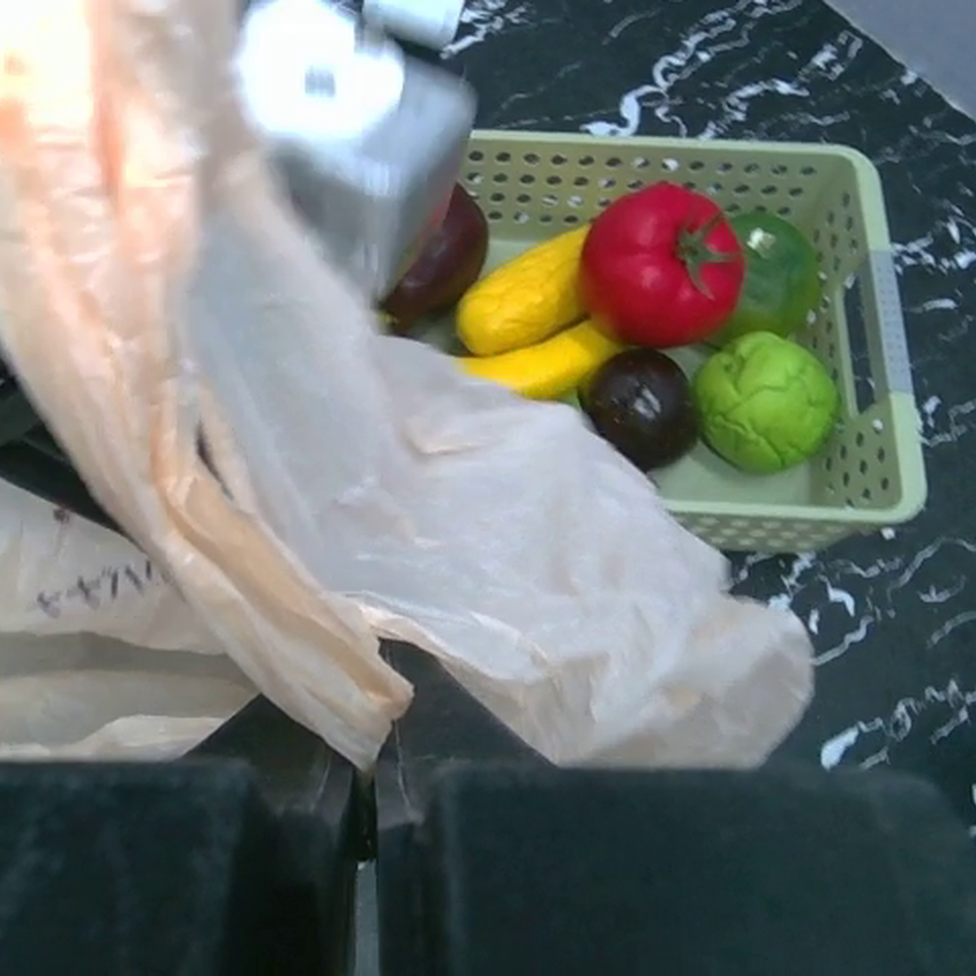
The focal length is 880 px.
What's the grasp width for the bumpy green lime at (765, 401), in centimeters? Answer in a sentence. The width across the bumpy green lime at (765, 401) works out to 7 centimeters.
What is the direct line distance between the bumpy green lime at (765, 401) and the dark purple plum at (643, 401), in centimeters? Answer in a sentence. A string stretched from the bumpy green lime at (765, 401) to the dark purple plum at (643, 401) would measure 6 centimeters.
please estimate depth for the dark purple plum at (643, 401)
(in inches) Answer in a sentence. Measured from the camera, the dark purple plum at (643, 401) is 17 inches away.
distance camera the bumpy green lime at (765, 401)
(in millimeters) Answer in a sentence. The bumpy green lime at (765, 401) is at a depth of 428 millimeters.
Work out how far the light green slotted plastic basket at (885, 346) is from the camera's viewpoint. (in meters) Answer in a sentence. The estimated depth of the light green slotted plastic basket at (885, 346) from the camera is 0.42 meters.
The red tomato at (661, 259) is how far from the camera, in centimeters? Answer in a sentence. The red tomato at (661, 259) appears at a camera distance of 42 centimeters.
